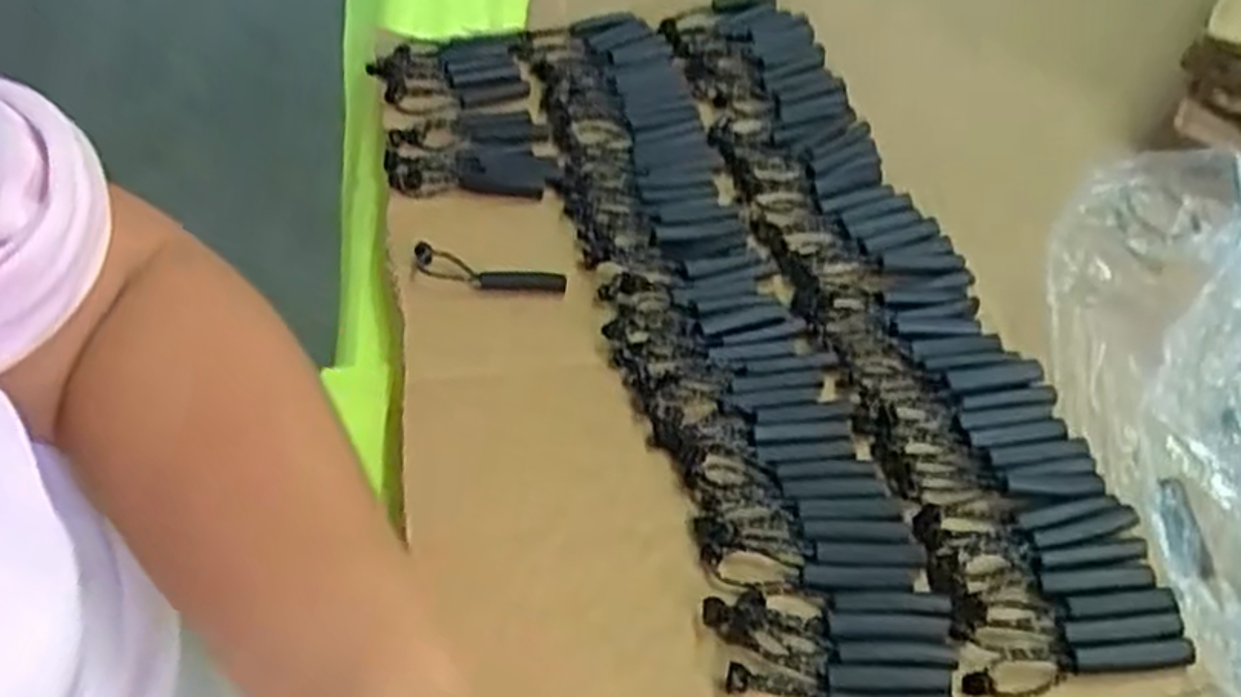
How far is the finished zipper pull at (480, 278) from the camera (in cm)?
44.4
